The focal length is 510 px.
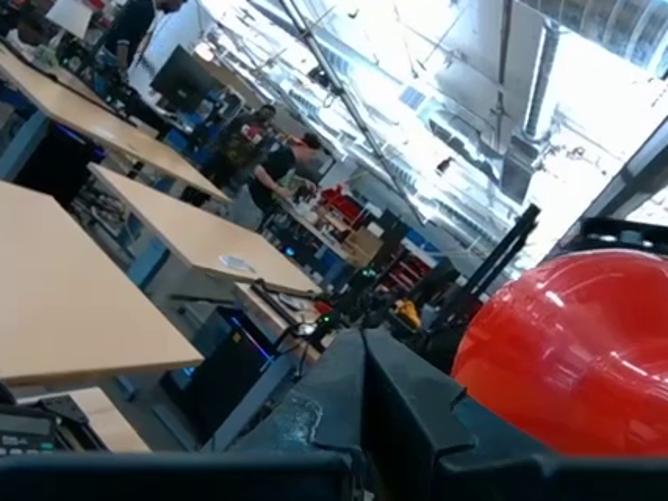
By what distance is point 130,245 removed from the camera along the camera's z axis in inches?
133.01

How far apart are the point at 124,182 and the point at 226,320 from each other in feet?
2.78

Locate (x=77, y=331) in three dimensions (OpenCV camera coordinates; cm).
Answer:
(-54.0, 17.0, 104.3)

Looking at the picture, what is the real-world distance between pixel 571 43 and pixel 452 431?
3.63 metres

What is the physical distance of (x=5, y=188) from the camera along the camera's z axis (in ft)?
4.65

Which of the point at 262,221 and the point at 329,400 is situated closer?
the point at 329,400

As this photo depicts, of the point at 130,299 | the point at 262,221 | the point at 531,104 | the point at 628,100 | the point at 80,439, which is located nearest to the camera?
the point at 80,439

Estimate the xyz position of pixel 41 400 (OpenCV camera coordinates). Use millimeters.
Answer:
(-465, 237, 780)

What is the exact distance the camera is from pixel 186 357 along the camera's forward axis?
1308 mm

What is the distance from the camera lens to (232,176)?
4876mm

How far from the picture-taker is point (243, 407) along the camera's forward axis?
90.84 inches

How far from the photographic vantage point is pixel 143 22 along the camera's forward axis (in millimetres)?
4195

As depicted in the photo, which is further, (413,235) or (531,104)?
(413,235)

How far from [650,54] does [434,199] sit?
10.282ft

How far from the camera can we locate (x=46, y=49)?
3.20 m

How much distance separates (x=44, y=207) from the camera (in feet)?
4.94

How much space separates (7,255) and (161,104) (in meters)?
3.63

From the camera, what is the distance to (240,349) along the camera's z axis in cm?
248.5

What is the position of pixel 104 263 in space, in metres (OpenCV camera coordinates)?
(-0.666, 0.039, 1.445)

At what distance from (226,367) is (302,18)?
4.26 m

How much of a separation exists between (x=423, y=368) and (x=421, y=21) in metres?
5.00

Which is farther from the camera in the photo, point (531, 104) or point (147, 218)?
point (531, 104)

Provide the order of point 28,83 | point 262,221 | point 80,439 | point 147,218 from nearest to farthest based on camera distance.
point 80,439
point 147,218
point 28,83
point 262,221
